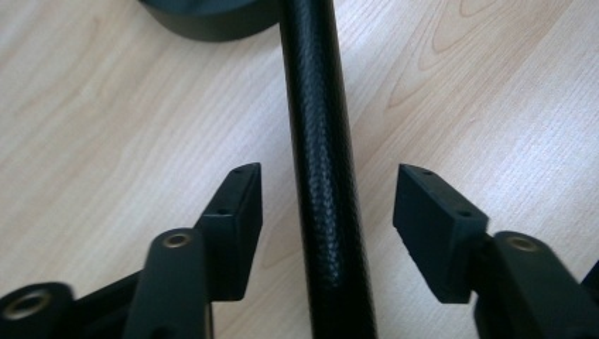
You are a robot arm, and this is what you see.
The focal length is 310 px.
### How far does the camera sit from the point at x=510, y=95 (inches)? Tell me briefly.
Roughly 7.3 inches.

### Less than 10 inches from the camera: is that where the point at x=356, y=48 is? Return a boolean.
True

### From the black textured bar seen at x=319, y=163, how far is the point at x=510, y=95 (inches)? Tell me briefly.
Best guess: 6.4 inches.

